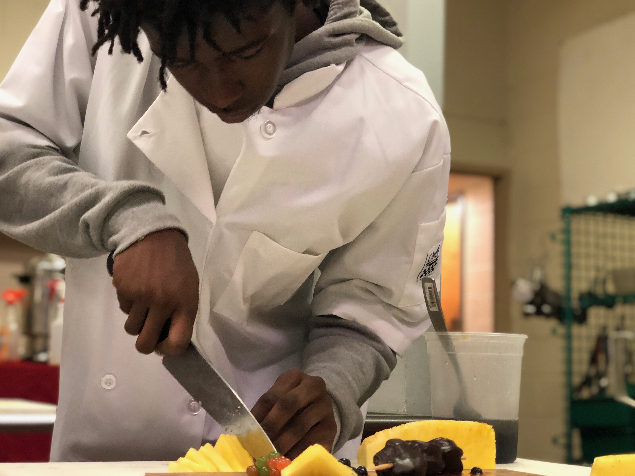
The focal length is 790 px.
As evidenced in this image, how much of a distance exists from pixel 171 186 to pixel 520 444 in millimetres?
3568

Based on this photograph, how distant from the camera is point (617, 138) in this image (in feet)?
13.0

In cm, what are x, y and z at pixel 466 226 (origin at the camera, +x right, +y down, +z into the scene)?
(89, -7, 473)

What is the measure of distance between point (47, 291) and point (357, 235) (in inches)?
92.9

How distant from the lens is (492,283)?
4.51 meters

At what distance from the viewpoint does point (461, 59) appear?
4588 millimetres

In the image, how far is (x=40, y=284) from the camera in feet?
10.4

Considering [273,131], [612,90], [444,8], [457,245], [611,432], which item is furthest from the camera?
[457,245]

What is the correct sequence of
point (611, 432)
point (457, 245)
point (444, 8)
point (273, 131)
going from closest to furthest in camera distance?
1. point (273, 131)
2. point (444, 8)
3. point (611, 432)
4. point (457, 245)

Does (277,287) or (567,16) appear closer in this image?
(277,287)

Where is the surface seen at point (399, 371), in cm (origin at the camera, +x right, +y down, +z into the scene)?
(13, 22, 128)

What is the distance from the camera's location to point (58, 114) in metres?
1.02

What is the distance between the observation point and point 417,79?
3.62 ft

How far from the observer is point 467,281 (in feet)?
15.3

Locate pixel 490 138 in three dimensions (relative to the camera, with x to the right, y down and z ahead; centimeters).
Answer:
(100, -57, 459)

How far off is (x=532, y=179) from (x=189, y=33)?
3.91 meters

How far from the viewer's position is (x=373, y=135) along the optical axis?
1032 millimetres

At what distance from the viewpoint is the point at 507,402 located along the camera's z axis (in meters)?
1.06

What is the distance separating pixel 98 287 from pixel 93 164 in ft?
0.53

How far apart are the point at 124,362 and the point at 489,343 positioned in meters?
0.47

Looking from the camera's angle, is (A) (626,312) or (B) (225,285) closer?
(B) (225,285)

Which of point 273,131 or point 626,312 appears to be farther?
point 626,312

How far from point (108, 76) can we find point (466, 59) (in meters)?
3.84
